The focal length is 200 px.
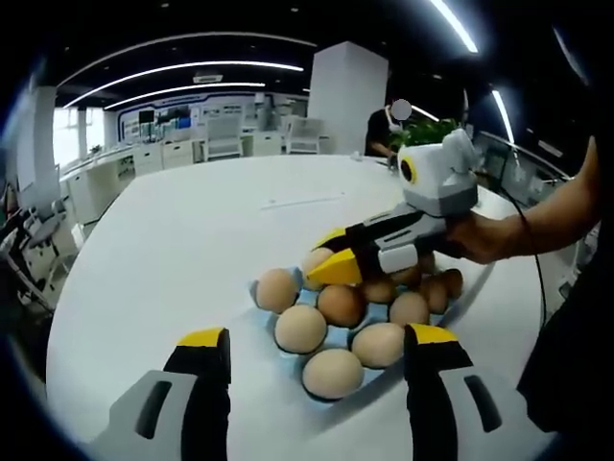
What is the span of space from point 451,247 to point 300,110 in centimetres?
712.3

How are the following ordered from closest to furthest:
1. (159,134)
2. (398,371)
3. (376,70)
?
1. (398,371)
2. (376,70)
3. (159,134)

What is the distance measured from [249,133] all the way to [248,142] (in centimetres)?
11.9

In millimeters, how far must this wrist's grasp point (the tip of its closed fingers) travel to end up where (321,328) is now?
39

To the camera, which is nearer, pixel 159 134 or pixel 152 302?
pixel 152 302

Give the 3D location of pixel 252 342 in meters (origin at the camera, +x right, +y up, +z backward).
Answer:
(-0.060, -0.107, -0.175)

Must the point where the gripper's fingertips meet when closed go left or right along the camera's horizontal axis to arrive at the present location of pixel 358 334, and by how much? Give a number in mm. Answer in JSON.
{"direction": "right", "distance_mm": 40}

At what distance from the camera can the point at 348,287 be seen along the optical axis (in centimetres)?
18.4

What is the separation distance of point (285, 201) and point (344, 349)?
15.35 inches

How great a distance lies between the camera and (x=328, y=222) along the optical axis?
407mm

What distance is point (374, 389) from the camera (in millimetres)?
139

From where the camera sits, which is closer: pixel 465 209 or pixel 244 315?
pixel 465 209

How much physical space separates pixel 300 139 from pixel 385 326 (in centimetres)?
286.8

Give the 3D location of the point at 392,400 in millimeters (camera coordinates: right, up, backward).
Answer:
(71, -149, -127)

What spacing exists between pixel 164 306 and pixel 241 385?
0.135 m

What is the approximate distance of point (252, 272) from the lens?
26.4 cm

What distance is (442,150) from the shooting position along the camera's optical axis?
0.146 metres

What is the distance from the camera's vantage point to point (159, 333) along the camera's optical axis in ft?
0.504

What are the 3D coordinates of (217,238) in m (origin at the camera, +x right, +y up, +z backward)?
(-0.165, -0.008, -0.321)

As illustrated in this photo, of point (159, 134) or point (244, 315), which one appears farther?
point (159, 134)

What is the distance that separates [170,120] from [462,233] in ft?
18.814

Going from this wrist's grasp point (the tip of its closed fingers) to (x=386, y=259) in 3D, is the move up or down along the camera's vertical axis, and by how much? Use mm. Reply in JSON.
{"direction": "up", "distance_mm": 29}

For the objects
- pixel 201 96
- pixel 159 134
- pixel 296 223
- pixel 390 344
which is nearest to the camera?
pixel 390 344

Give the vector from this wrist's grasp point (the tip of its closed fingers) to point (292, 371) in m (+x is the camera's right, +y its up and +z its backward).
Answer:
(-0.014, -0.055, -0.006)

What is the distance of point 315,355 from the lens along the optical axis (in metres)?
0.136

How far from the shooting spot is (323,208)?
1.521 ft

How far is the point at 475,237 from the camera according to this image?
16.2 cm
